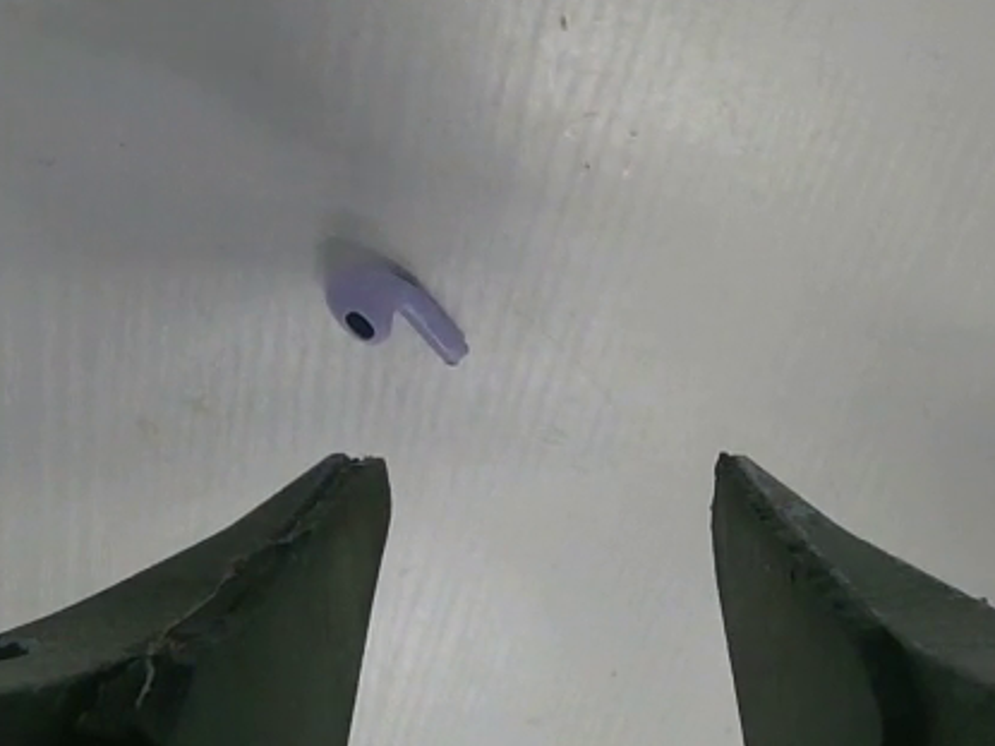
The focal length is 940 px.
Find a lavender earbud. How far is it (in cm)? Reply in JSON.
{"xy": [368, 289], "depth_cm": 18.1}
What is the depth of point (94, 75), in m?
0.16
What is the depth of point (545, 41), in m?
0.18
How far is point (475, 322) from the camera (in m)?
0.20
